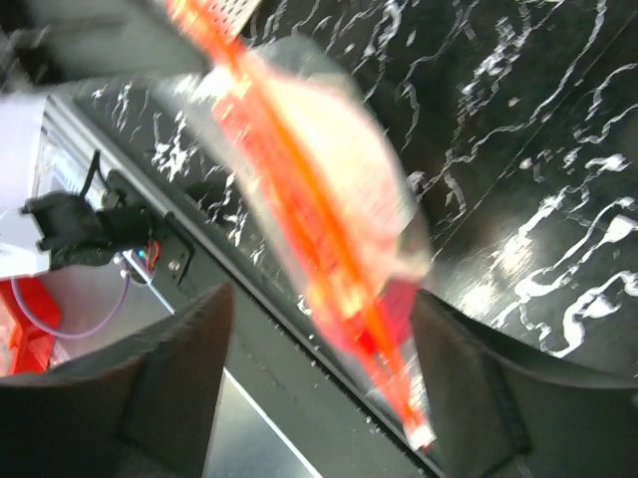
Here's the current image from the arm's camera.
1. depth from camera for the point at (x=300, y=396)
471 mm
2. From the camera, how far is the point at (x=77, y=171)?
643 mm
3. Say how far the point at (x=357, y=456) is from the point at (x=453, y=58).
420 mm
